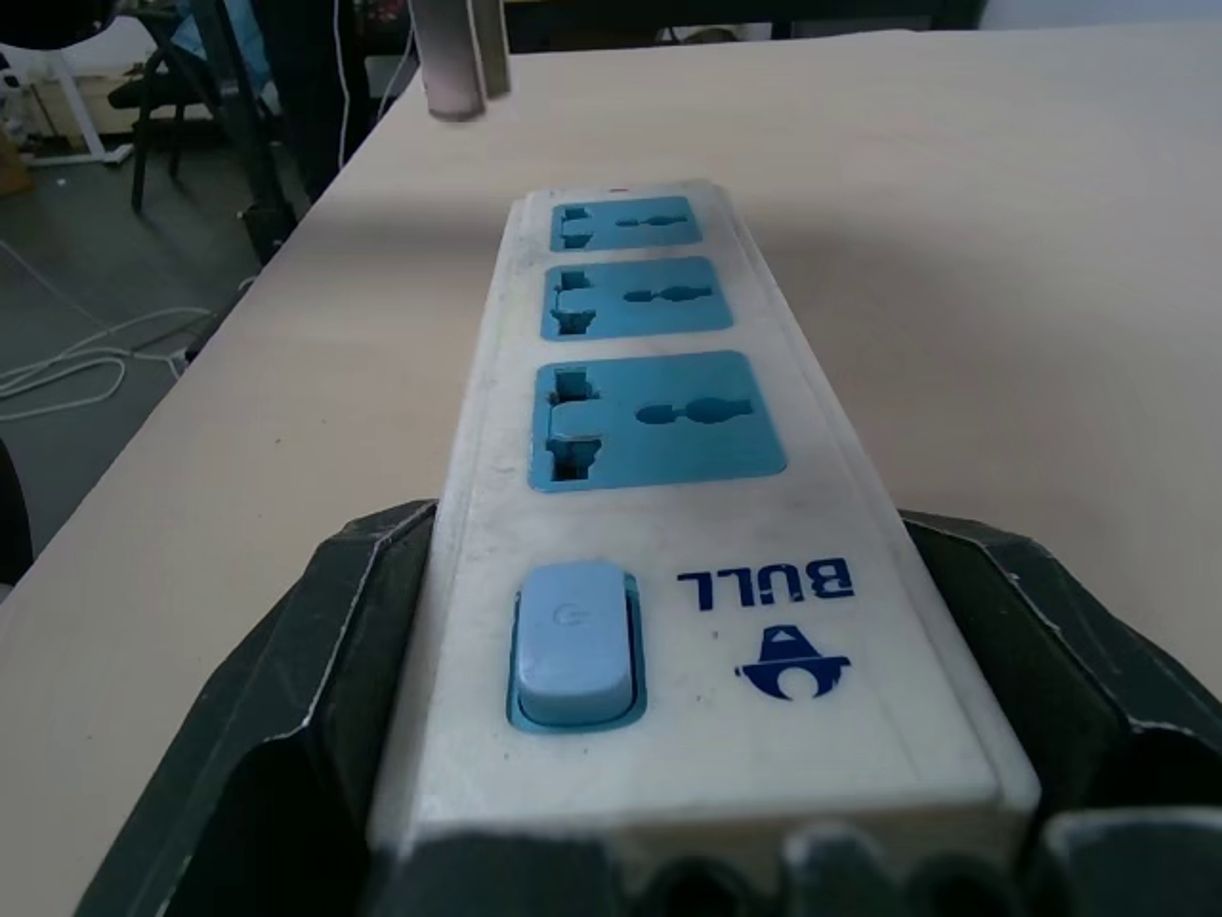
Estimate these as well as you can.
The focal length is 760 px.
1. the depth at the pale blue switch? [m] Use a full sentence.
The distance from the camera to the pale blue switch comes out to 0.071 meters.
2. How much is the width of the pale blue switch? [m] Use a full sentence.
The pale blue switch has a width of 0.011 meters.
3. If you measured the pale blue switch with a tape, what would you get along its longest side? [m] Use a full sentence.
Lengthwise, the pale blue switch comes in at around 0.016 meters.
